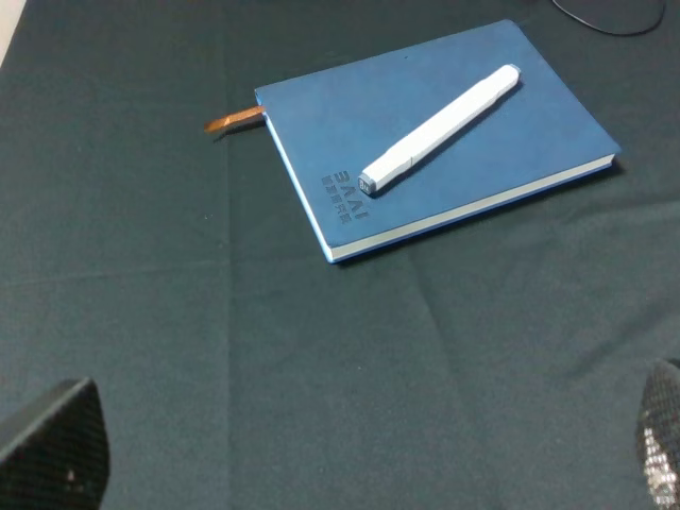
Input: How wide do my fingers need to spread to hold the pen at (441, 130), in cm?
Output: 1.8
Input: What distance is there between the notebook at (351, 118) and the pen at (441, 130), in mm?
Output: 64
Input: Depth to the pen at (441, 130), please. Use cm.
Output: 42.3
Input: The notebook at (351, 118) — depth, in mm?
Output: 445
